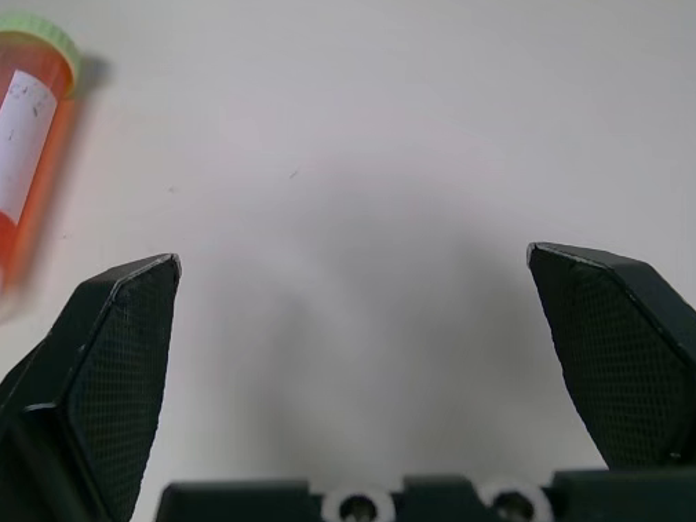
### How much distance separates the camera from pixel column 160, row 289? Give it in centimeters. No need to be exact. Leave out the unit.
9

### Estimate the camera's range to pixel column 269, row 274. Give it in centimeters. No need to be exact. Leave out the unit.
17

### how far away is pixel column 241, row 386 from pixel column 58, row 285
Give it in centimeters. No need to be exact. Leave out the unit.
7

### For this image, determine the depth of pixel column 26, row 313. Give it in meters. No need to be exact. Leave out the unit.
0.16

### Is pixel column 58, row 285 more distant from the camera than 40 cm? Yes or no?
no

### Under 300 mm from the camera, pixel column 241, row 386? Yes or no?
yes

